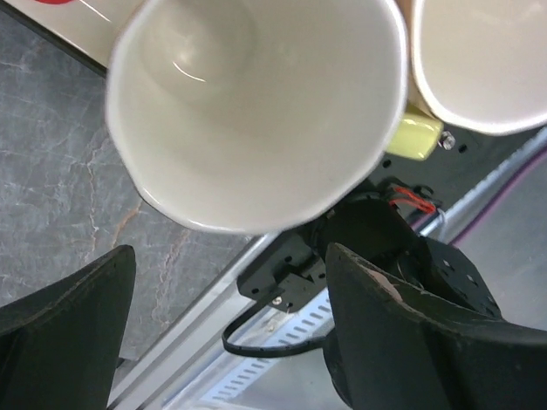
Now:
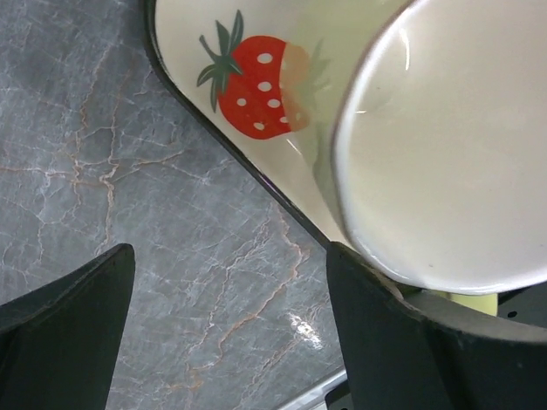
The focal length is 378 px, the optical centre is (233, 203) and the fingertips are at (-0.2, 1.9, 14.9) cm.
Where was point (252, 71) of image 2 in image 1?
out of view
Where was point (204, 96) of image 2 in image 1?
out of view
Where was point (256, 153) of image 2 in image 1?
[59, 23]
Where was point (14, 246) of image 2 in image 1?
out of view
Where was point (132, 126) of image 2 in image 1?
out of view
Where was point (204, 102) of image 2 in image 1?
out of view
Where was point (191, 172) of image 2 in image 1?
[4, 60]
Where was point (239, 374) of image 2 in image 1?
[144, 275]
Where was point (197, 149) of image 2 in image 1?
[0, 31]
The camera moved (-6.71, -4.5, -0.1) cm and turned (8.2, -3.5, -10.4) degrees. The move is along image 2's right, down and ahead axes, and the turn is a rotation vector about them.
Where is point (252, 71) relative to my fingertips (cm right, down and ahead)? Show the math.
In image 1: out of view, so can't triangulate
Depth by eye ~ 17.4 cm
Right of the camera = (x - centre x) * depth / focal length = (252 - 233) * 17.4 / 378 = 0.9 cm
Down from the camera = (y - centre y) * depth / focal length = (71 - 203) * 17.4 / 378 = -6.1 cm
From the fingertips = (right, down, depth) - fingertips = (0.9, -6.1, 17.4) - (-0.2, 1.9, 14.9) = (1.1, -8.0, 2.5) cm
Would closing now pinch that exact spot? no
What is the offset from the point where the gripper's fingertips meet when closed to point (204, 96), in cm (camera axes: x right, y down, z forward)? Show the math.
In image 1: out of view, so can't triangulate
Depth by eye ~ 17.0 cm
Right of the camera = (x - centre x) * depth / focal length = (204 - 233) * 17.0 / 378 = -1.3 cm
Down from the camera = (y - centre y) * depth / focal length = (96 - 203) * 17.0 / 378 = -4.8 cm
From the fingertips = (right, down, depth) - fingertips = (-1.3, -4.8, 17.0) - (-0.2, 1.9, 14.9) = (-1.1, -6.7, 2.1) cm
Would closing now pinch that exact spot? no
